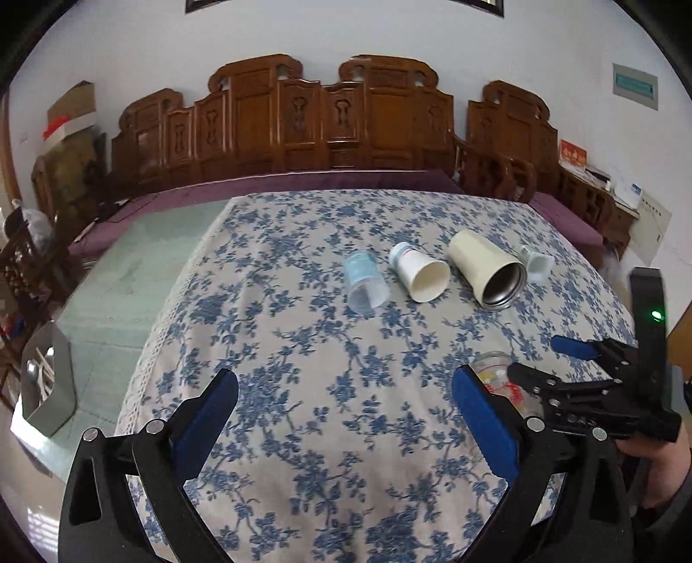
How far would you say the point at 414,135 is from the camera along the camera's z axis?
118.4cm

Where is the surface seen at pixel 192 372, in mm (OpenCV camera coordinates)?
(-196, 99, 289)

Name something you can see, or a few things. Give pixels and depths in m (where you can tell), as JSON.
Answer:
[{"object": "carved wooden bench", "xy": [303, 125], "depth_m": 1.150}, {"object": "grey metal holder", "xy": [48, 389]}, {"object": "bare glass tabletop", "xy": [143, 268]}]

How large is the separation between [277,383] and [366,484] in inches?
5.97

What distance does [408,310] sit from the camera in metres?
0.379

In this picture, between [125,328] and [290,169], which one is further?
[290,169]

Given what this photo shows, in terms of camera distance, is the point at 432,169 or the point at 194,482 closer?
the point at 194,482

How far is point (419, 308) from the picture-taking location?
1.257 feet

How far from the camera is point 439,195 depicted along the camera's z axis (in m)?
0.719

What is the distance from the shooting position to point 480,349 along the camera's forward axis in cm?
32.4

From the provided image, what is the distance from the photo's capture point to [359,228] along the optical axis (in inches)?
21.71

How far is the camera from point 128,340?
322 millimetres

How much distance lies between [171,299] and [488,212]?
79.9 cm

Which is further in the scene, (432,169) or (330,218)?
(432,169)

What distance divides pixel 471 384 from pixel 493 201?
83.3cm

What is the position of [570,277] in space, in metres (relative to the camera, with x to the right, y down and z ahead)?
(0.517, -0.038, 0.448)

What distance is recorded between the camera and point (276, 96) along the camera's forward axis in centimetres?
105.7

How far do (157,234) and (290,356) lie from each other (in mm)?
564
